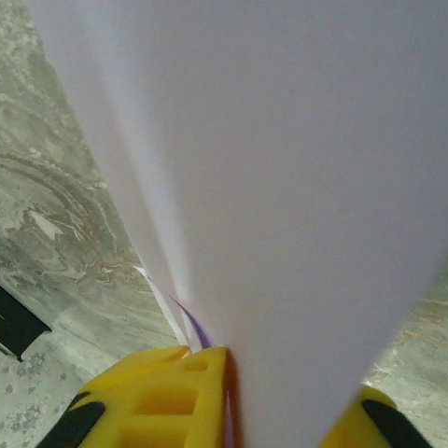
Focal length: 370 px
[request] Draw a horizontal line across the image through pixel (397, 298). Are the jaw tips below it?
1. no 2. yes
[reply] 2
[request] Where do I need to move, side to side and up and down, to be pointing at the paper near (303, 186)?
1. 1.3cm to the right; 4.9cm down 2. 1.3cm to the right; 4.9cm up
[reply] 2
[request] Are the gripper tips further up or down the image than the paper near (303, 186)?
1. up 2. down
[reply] 2
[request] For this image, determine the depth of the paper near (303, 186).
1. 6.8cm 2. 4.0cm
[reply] 1
